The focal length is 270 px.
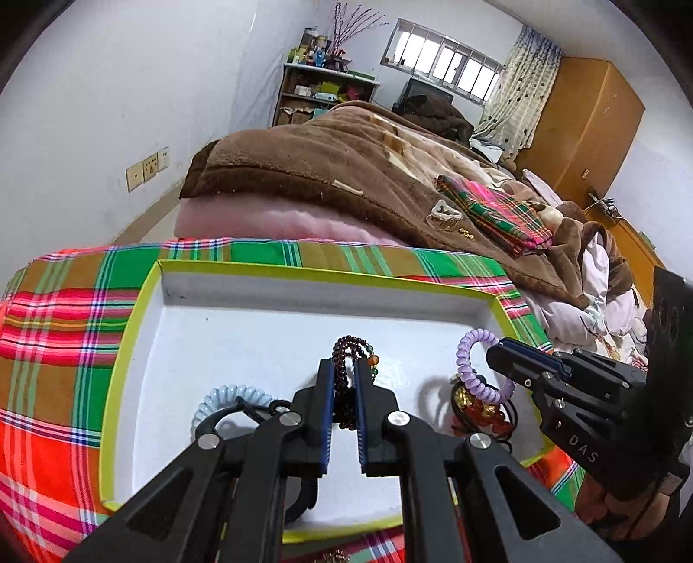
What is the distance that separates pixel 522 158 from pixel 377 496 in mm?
2759

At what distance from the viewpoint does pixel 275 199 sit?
29.1 centimetres

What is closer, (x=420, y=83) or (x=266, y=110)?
(x=266, y=110)

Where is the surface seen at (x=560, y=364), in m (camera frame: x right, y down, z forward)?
(0.146, 0.044, 0.130)

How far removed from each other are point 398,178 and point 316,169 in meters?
0.213

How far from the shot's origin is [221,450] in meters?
0.064

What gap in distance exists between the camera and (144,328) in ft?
0.416

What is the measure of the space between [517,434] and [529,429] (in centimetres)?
1.1

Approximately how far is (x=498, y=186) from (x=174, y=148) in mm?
1411

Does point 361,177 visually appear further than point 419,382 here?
Yes

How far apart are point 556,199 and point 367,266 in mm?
1776

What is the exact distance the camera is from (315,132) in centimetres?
39.7

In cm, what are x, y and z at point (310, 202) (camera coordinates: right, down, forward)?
(-3.7, -11.3, 29.9)

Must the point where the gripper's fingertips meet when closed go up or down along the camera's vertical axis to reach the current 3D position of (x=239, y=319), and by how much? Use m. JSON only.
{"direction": "up", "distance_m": 0.021}

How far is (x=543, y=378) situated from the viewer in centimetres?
11.7

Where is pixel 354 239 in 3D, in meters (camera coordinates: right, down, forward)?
(0.015, -0.069, 0.308)

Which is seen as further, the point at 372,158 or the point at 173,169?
the point at 173,169

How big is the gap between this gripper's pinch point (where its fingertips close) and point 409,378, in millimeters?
69

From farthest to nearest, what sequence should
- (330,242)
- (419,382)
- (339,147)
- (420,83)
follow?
(420,83) > (339,147) > (330,242) > (419,382)

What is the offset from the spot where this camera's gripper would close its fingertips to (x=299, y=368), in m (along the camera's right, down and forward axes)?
(-0.026, 0.009, 0.031)

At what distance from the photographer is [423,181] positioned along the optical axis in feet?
1.900

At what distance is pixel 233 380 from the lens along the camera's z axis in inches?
5.64

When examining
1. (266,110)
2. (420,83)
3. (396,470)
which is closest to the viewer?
(396,470)

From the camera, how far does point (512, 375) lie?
13.6 centimetres

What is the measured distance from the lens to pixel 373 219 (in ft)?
1.051

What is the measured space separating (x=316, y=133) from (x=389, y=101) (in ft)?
6.810

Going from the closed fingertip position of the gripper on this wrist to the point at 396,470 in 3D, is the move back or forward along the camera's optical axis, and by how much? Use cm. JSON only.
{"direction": "back", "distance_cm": 6.4}
